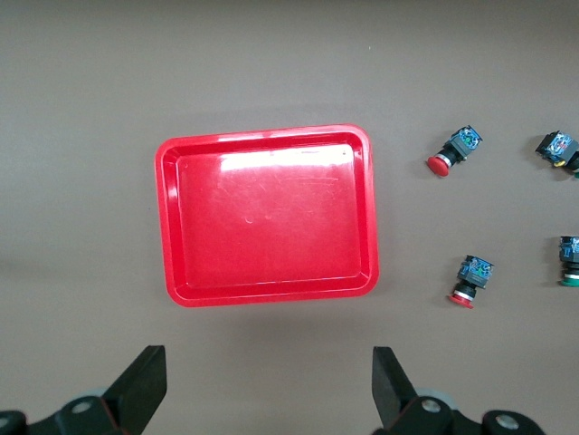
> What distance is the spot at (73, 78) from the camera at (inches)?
roughly 22 in
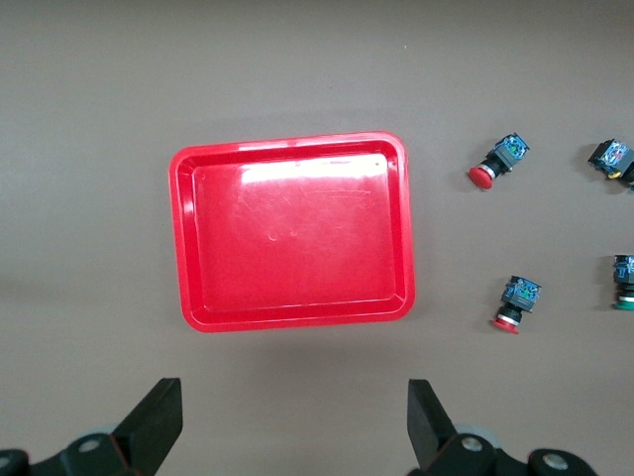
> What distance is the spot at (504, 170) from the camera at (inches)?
roughly 21 in
